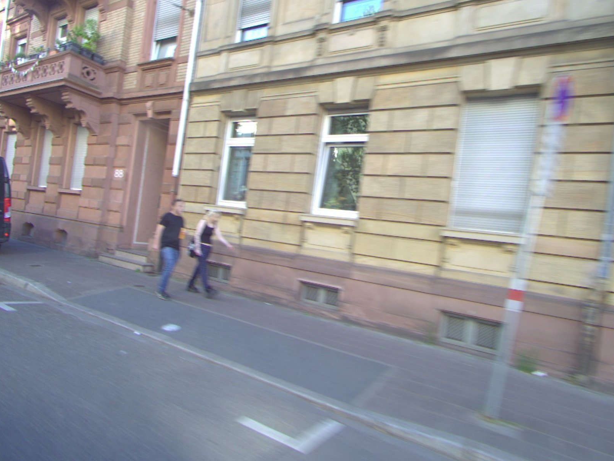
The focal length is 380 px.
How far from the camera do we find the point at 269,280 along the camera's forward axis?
7.72 m

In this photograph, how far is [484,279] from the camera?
5.66m

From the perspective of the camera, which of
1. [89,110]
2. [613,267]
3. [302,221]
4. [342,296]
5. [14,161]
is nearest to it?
[613,267]

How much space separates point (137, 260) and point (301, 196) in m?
5.21

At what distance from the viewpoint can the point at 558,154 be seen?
3627 mm

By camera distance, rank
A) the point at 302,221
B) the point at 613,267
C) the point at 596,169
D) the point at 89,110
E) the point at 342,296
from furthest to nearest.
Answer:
the point at 89,110 → the point at 302,221 → the point at 342,296 → the point at 596,169 → the point at 613,267

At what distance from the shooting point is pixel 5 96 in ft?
40.6

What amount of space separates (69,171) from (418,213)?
37.8 feet

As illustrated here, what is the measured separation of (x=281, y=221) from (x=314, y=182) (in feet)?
3.36

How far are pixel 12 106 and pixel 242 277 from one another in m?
11.3

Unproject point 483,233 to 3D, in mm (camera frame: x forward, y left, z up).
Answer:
(5596, -2635, -48)

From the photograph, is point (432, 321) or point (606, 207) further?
point (432, 321)

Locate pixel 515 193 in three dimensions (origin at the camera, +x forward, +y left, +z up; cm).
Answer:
(579, -321, 54)

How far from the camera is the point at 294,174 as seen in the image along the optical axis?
7698 mm

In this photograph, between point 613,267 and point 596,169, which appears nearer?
point 613,267

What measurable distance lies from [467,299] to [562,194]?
1.91 metres

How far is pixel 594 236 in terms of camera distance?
16.4 feet

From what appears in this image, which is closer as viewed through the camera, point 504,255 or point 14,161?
point 504,255

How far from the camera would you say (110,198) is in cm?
1112

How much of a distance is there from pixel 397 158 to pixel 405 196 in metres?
0.67

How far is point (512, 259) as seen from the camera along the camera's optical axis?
5.49 m

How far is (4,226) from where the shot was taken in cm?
974

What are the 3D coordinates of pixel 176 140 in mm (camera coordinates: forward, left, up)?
(9725, 3307, 2183)
